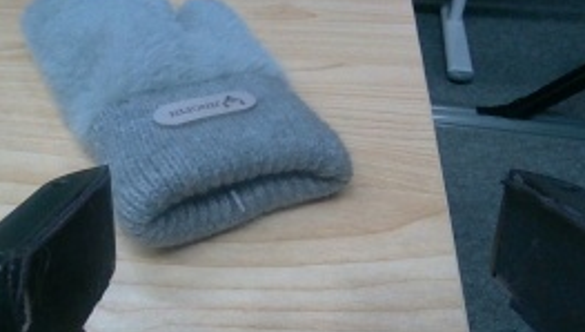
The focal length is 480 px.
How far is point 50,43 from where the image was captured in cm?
22.6

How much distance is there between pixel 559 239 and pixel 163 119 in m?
0.122

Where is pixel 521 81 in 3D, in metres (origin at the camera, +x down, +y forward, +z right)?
(-0.227, 1.352, 0.613)

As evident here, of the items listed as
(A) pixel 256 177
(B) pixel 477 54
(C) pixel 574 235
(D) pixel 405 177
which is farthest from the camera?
(B) pixel 477 54

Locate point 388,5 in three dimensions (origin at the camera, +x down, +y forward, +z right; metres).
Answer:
(-0.105, 0.325, 0.062)

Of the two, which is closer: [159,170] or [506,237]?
[506,237]

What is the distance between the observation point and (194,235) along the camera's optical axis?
0.512 ft

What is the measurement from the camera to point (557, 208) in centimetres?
8.1

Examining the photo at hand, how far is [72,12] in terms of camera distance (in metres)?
0.240

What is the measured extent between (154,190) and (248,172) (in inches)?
1.22

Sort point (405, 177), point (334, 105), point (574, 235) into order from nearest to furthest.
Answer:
point (574, 235)
point (405, 177)
point (334, 105)

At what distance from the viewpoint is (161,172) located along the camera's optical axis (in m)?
0.143

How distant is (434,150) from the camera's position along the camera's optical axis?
0.207 metres

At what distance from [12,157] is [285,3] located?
201mm

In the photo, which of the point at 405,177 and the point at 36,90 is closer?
the point at 405,177

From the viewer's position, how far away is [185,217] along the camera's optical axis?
5.95 inches

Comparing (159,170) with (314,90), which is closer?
(159,170)

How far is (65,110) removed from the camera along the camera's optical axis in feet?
0.670

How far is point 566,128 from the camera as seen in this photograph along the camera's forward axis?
118.6 cm

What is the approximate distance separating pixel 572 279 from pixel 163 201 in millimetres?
104

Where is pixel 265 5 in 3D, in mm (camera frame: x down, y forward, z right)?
(-105, 320, -18)

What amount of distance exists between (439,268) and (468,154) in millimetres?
1006

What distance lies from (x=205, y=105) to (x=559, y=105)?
1300 millimetres
